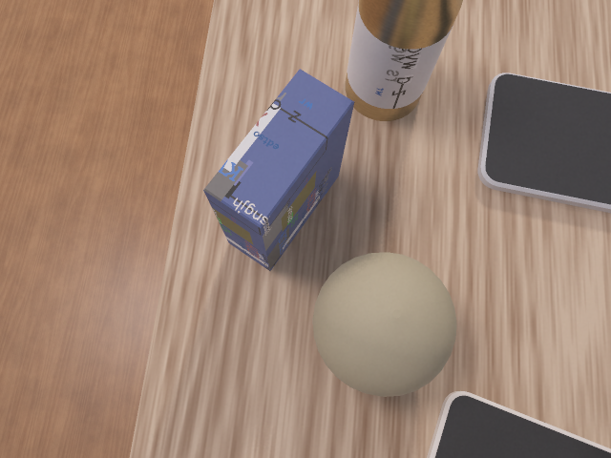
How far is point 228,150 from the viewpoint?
30.3 centimetres

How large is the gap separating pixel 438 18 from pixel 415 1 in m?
0.015

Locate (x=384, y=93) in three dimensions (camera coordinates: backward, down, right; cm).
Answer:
(-28.0, -7.4, 4.3)

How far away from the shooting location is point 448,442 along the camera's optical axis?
25.2 centimetres

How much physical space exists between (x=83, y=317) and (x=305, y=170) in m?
0.895

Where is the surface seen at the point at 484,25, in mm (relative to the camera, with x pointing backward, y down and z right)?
(-331, -131, 115)

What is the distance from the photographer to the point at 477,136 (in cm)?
30.8

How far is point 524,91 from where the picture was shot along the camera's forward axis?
0.308m

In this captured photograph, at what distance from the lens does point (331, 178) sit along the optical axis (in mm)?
282

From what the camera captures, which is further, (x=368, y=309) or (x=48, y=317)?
(x=48, y=317)

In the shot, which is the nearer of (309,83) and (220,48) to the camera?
(309,83)

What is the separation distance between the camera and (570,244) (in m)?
0.290

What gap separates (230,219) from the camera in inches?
8.85

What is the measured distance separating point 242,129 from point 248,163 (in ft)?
0.342

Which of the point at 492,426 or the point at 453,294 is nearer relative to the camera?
the point at 492,426

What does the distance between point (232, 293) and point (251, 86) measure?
12.8cm

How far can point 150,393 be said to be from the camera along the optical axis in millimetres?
263
